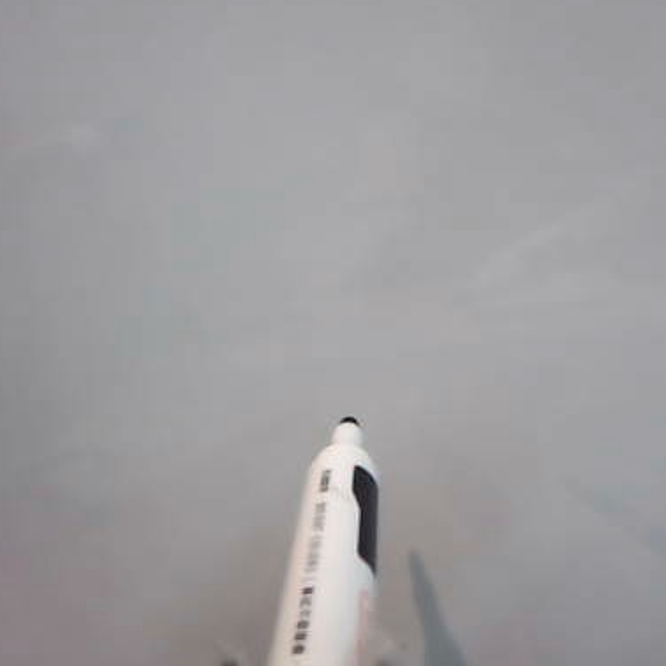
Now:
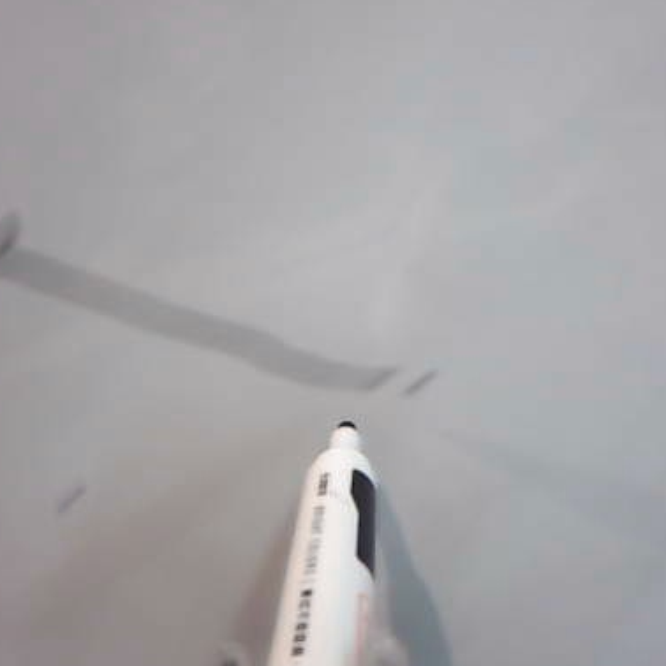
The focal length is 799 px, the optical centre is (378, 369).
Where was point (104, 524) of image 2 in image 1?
hidden
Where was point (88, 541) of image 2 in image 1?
hidden
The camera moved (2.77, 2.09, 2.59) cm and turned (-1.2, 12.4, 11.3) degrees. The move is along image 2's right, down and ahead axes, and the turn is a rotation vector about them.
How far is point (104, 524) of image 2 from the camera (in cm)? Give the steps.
Match in image 1: hidden, so can't triangulate
Depth by eye ≈ 23.2 cm
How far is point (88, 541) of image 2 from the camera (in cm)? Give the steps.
Match in image 1: hidden, so can't triangulate
Depth by eye ≈ 23.6 cm
